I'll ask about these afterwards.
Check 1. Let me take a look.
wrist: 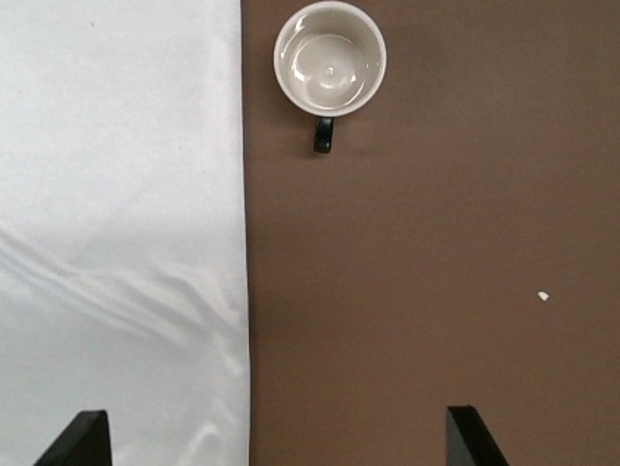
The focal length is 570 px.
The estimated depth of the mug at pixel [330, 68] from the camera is 55.4 centimeters.
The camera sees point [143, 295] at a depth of 59.9 centimeters.
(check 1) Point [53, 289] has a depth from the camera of 60.2 centimeters.
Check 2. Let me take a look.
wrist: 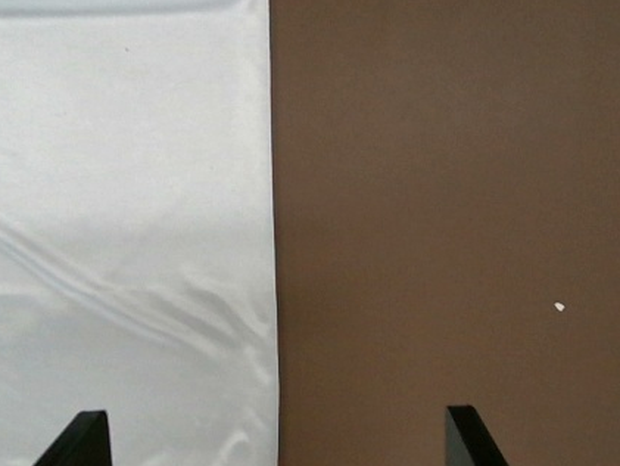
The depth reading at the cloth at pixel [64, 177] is 60.9 centimeters.
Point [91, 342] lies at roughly 63.4 centimeters from the camera.
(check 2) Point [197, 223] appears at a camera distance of 61.1 centimeters.
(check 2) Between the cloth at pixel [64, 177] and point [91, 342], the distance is 18.3 centimeters.
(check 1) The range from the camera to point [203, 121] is 57.3 centimeters.
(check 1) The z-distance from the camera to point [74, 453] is 12.9 centimeters.
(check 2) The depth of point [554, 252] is 59.8 centimeters.
